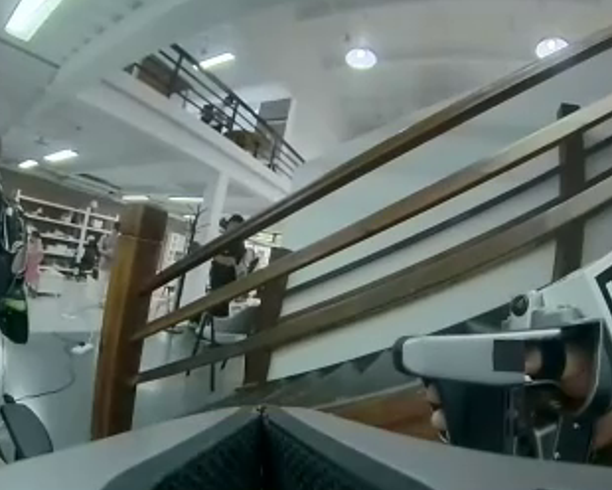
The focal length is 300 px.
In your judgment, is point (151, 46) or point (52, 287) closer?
point (151, 46)

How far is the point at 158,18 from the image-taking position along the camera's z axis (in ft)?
4.540

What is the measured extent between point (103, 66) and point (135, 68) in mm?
1559

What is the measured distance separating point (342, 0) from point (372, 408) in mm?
5608

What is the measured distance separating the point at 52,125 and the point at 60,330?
293.1 cm

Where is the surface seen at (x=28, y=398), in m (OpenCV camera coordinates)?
(-1.791, 1.002, 1.312)

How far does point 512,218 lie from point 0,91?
517.4 centimetres

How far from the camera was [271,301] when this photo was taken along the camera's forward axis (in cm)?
249.3

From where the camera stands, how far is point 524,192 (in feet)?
6.451

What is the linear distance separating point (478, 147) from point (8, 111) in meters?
5.406

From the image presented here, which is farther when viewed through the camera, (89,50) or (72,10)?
(89,50)

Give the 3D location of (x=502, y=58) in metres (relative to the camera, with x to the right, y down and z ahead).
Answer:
(3.456, -3.209, 4.413)

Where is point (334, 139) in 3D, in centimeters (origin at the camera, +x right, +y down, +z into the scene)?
(65.6, -231.5, 647.4)

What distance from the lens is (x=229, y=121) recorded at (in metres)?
4.614

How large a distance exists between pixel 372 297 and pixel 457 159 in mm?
2110

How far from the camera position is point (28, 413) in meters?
0.506

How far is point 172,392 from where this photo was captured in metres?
2.250

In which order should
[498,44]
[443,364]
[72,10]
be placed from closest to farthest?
[443,364] → [72,10] → [498,44]

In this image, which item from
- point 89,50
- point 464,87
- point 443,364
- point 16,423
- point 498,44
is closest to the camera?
point 443,364

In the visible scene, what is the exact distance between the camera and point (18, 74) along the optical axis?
180.8 centimetres

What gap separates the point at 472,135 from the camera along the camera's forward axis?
94.96 inches

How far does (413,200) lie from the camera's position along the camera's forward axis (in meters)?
0.820

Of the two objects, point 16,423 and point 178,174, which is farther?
point 178,174
